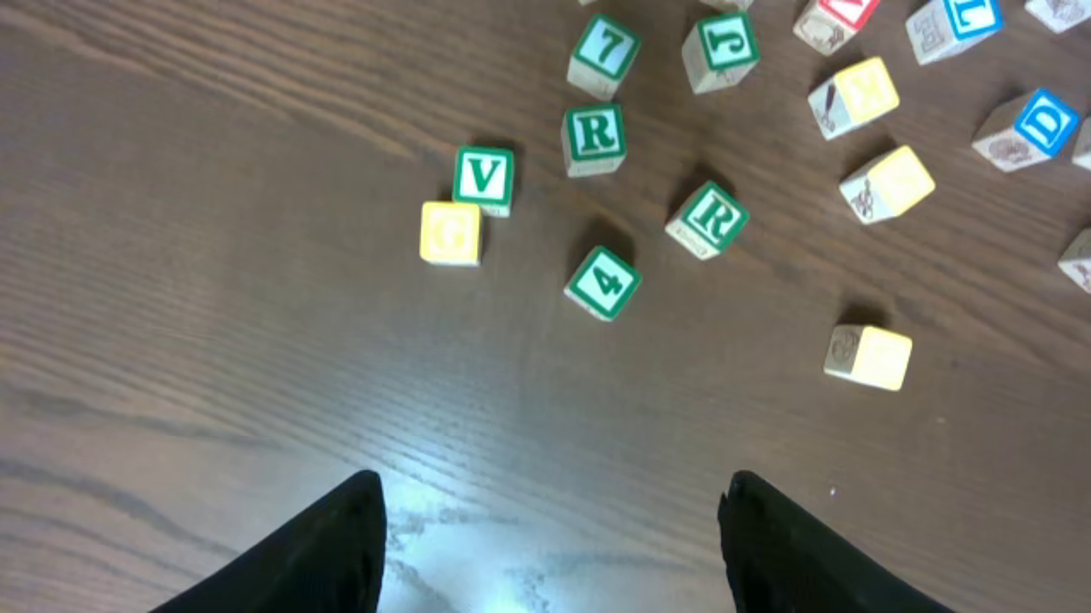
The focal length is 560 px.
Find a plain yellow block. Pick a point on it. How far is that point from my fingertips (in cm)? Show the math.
Where the fingertips would meet: at (543, 503), depth: about 9.5 cm
Plain yellow block: at (449, 220), depth: about 29.3 cm
Forward = object depth - fingertip depth = 29.3 - 9.5 = 19.8 cm
Right of the fingertips: about -5.2 cm
Down from the fingertips: about -8.0 cm
Total distance = sqrt(forward^2 + right^2 + down^2) = sqrt(19.8^2 + (-5.2)^2 + (-8.0)^2) = 22.0 cm
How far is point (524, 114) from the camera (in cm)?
32.7
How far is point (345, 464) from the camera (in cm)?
31.7
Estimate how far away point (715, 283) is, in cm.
33.1
